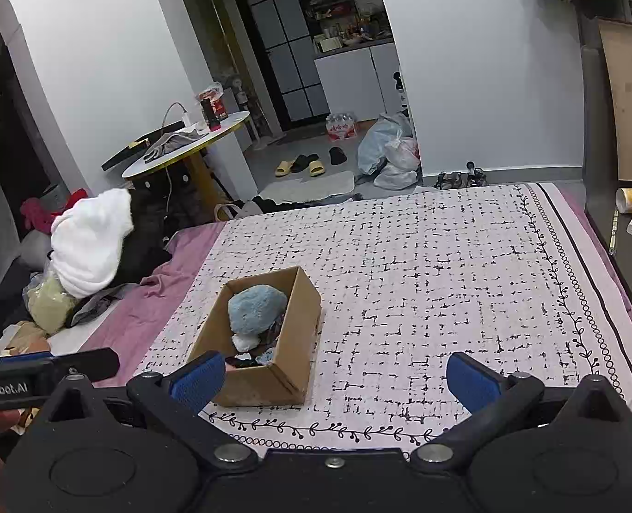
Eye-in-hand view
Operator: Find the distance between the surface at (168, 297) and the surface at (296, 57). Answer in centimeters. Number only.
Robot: 302.8
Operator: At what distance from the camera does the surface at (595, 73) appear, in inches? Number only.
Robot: 20.1
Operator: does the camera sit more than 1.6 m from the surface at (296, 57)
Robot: Yes.
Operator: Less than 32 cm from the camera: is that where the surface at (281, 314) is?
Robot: No.
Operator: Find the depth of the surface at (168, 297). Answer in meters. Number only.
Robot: 0.816
